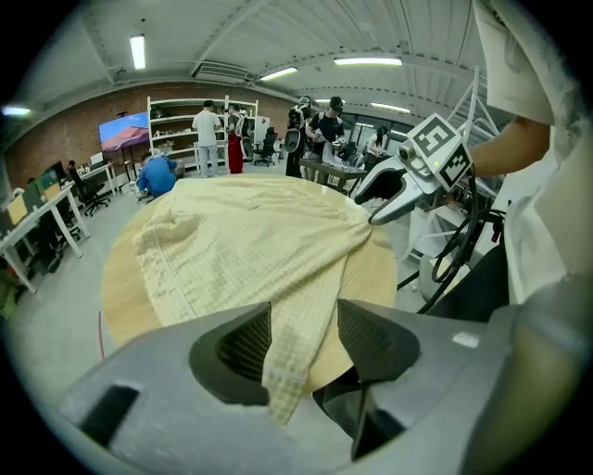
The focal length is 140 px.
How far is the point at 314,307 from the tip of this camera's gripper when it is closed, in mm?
37

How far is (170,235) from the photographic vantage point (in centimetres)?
16.1

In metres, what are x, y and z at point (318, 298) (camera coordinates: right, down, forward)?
(0.020, 0.072, 0.146)

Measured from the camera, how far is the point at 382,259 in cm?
21.5

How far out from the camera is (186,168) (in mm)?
3048

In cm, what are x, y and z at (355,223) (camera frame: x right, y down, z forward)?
(11.4, -2.2, 27.5)

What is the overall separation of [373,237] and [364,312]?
0.707 ft

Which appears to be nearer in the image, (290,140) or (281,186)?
(281,186)

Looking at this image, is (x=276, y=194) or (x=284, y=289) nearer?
(x=284, y=289)

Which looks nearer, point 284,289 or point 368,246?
point 284,289

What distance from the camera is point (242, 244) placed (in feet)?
0.639

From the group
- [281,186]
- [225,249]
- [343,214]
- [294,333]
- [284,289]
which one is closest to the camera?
[294,333]

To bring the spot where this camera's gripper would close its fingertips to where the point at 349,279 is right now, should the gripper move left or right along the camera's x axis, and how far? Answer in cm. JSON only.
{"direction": "right", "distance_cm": 5.9}

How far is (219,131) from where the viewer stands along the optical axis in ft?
9.901

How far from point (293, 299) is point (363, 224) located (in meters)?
0.207

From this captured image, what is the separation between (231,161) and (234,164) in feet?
0.336

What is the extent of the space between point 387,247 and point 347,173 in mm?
1175

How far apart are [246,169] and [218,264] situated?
159.37 inches

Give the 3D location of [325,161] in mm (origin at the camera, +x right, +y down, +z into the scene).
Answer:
(294, -820, 1479)

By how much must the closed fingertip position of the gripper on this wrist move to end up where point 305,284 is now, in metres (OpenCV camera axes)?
(-0.002, 0.006, 0.049)

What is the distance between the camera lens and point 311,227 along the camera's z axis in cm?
24.7

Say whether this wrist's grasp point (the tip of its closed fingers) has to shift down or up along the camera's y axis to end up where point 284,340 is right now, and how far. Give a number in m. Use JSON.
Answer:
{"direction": "down", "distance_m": 0.042}

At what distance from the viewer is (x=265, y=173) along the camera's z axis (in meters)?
3.350

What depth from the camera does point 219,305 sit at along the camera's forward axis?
0.120m

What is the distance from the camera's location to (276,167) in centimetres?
398.2

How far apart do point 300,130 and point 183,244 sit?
2996 millimetres

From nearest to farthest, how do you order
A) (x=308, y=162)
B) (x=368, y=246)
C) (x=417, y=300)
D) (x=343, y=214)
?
1. (x=368, y=246)
2. (x=343, y=214)
3. (x=417, y=300)
4. (x=308, y=162)
